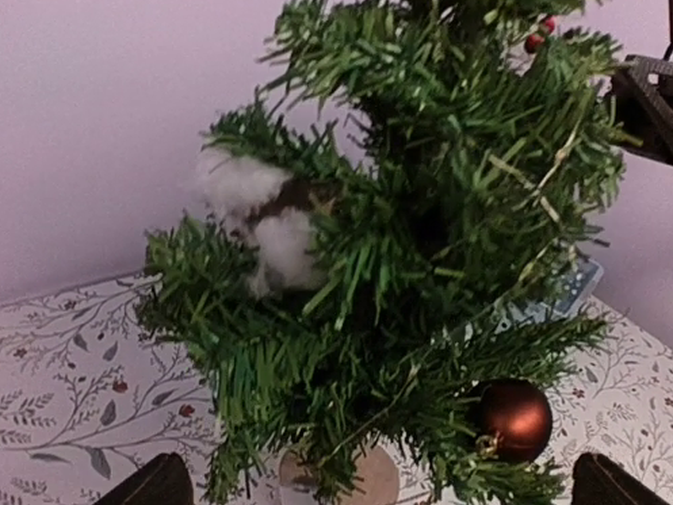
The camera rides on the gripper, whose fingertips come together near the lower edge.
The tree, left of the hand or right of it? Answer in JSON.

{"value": "right"}

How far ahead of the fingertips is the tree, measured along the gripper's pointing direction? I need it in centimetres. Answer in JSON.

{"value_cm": 8.4}

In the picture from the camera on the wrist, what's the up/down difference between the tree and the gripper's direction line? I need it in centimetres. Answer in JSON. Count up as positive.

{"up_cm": 7.0}

